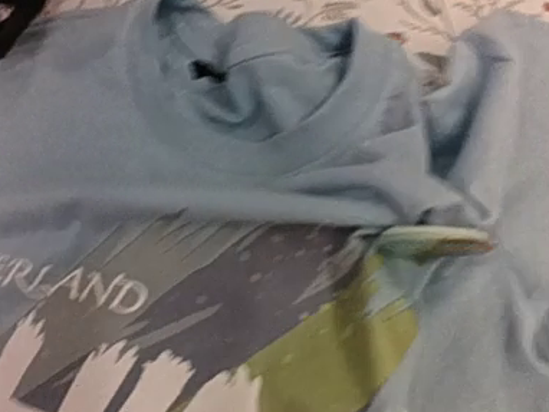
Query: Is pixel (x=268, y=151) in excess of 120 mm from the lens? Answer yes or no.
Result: yes
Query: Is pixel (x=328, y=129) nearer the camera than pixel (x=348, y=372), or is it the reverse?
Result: pixel (x=348, y=372)
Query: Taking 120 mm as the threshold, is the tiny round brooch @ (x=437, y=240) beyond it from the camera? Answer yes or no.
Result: yes
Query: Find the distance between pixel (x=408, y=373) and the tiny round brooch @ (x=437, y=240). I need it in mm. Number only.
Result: 54
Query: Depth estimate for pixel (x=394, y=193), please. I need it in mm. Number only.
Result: 190
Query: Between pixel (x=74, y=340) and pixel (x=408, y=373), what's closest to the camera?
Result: pixel (x=408, y=373)
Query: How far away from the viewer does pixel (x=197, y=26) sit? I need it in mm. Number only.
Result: 261
